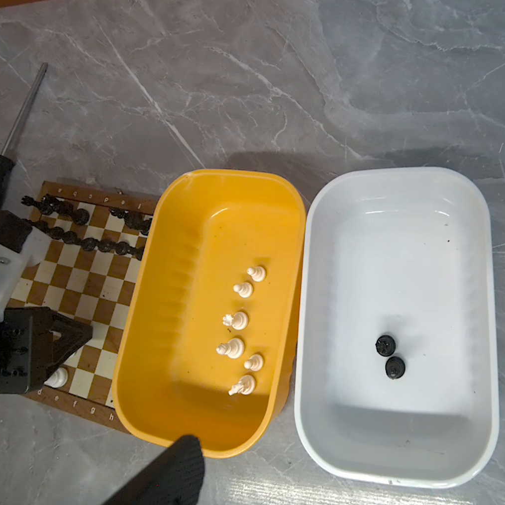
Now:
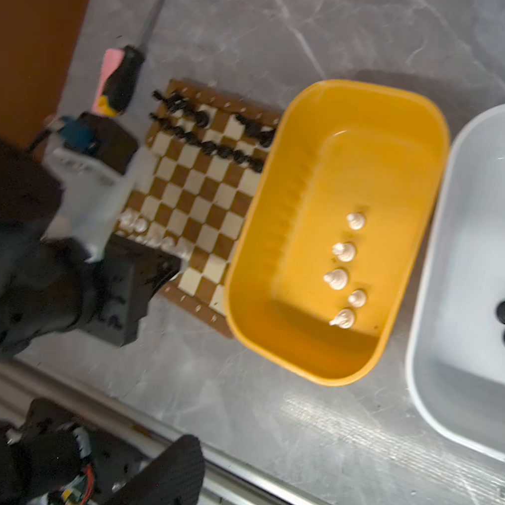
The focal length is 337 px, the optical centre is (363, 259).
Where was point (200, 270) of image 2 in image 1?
[92, 370]
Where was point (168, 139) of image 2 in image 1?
[47, 241]
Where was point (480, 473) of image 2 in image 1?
[388, 501]
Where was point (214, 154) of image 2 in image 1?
[96, 249]
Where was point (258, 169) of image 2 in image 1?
[140, 257]
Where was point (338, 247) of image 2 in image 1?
[227, 318]
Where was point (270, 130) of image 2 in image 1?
[150, 219]
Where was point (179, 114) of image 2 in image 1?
[55, 215]
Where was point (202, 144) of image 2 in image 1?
[82, 241]
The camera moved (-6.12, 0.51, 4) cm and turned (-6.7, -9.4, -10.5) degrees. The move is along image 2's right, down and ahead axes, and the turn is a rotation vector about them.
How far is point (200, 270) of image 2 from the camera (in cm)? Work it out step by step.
Same point in image 1: (92, 370)
Lens distortion: small, but non-square pixels can throw off triangulation
Depth by eye ≈ 39.1 cm
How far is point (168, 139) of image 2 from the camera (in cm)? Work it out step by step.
Same point in image 1: (47, 241)
Lens distortion: small, but non-square pixels can throw off triangulation
Depth by eye ≈ 43.3 cm
